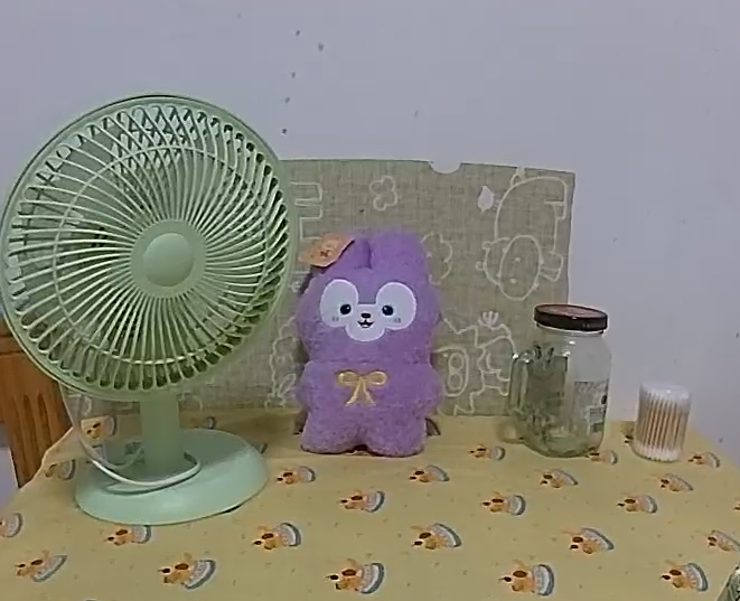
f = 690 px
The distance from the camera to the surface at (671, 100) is 71 centimeters.
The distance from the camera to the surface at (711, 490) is 57 centimeters.
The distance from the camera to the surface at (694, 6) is 69 centimeters.
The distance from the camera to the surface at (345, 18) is 69 centimeters.
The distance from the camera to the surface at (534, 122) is 71 centimeters.
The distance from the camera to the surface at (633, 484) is 58 centimeters.
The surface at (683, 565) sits 44 centimeters from the camera.
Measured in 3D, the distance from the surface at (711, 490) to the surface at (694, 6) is 54 centimeters.
